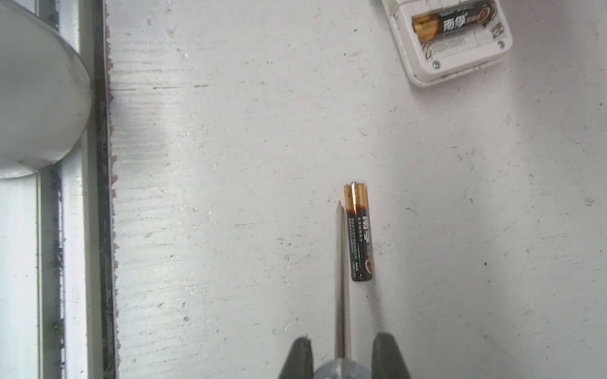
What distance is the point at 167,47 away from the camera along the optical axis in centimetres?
18.0

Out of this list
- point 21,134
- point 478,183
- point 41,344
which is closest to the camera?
point 21,134

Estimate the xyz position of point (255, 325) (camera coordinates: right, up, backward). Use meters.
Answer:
(-0.021, -0.058, -0.172)

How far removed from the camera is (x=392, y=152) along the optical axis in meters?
0.18

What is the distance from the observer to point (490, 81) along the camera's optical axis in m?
0.19

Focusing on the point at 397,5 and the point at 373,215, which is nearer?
the point at 397,5

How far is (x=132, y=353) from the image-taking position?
0.550 feet

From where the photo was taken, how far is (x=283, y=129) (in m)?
0.18

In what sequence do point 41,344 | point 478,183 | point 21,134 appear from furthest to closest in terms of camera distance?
point 478,183 > point 41,344 > point 21,134

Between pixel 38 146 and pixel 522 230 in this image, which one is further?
pixel 522 230

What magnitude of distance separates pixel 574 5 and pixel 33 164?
0.30 m

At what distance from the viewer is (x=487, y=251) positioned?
0.18 meters

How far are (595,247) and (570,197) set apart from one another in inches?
1.13

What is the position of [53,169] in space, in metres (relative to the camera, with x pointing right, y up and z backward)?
(-0.113, 0.009, -0.173)

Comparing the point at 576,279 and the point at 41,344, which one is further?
the point at 576,279

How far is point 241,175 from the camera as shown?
17.7 centimetres

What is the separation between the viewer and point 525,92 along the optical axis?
19.5 cm

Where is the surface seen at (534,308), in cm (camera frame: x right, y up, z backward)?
(12.2, -5.8, -18.4)

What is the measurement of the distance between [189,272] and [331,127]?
0.10 m

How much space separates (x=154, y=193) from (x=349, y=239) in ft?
0.31

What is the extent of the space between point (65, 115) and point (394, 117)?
0.15 meters

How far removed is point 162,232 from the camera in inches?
6.79

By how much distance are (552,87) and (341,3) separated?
0.13 metres
